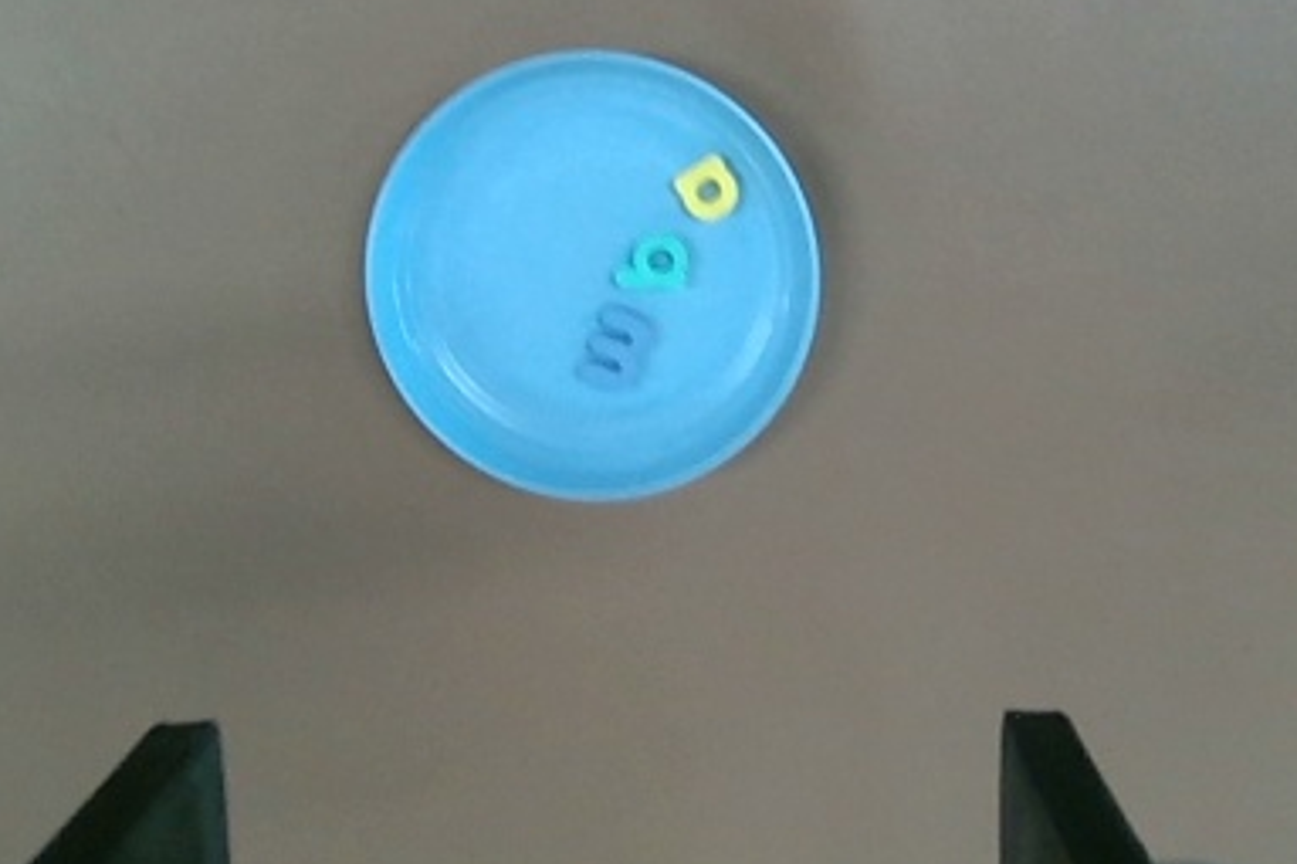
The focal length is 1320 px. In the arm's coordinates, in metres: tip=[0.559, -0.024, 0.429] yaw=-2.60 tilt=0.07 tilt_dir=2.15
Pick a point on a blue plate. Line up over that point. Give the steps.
Blue plate: at (597, 323)
Spot straight below the gripper: (676, 228)
Gap right in the picture ≈ -0.037 m
Gap up in the picture ≈ -0.043 m
Picture right, in the arm's axes = (cos(yaw), sin(yaw)) = (cos(-2.60), sin(-2.60)) = (-0.857, -0.516)
Picture up, in the arm's axes = (-sin(yaw), cos(yaw)) = (0.516, -0.857)
Move = gap right × picture right + gap up × picture up = -0.037 × (-0.857, -0.516) + (-0.043) × (0.516, -0.857) = (0.010, 0.056) m
Goal = tip + move = (0.559, -0.024) + (0.010, 0.056) = (0.569, 0.032) m
Length of the move = √(0.010² + 0.056²) = 0.057 m
Lined up before the move (within 0.02 m)? 0.057 ≥ 0.02, so no
